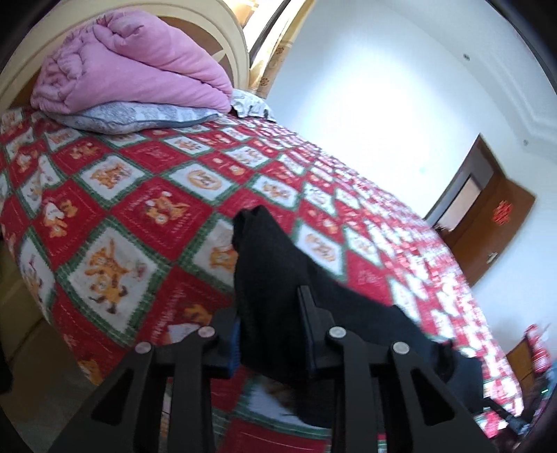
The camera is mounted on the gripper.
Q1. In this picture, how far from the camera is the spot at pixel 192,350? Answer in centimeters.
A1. Approximately 6.5 centimeters.

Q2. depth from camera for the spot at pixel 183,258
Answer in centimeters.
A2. 18.3 centimeters from the camera.

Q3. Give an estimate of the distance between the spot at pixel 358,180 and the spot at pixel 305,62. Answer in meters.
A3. Just about 1.667 meters.

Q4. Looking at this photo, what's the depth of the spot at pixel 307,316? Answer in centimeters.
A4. It's 8.8 centimeters away.

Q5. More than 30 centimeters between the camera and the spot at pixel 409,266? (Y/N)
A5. Y.

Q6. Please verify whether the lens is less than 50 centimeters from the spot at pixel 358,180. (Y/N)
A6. N.

